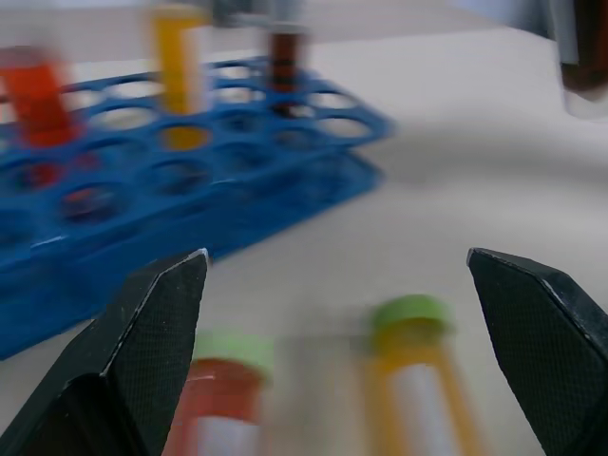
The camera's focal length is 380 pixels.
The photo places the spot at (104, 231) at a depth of 14.2 centimetres.
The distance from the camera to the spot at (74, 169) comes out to 16.7 centimetres.
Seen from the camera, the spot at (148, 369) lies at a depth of 6.6 centimetres.
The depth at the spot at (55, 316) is 15.3 centimetres.
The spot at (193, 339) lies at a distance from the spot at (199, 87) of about 16.0 centimetres.
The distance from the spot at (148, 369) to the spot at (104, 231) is 9.2 centimetres.
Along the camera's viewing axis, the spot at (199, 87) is 20.6 centimetres out.
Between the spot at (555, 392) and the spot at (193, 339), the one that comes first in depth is the spot at (555, 392).
